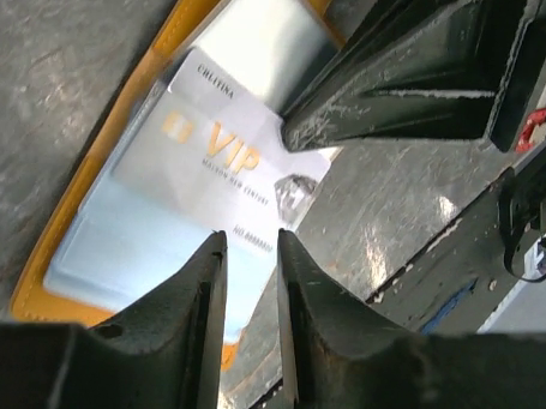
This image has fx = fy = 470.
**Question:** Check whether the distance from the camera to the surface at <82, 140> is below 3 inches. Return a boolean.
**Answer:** false

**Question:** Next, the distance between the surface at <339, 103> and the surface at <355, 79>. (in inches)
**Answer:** roughly 0.4 inches

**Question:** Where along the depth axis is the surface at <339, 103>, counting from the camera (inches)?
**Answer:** roughly 7.0 inches

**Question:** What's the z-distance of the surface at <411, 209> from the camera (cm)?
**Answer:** roughly 29.7 centimetres

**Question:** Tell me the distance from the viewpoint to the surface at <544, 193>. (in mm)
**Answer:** roughly 395 millimetres

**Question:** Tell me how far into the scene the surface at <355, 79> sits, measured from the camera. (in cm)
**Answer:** roughly 17.1 centimetres

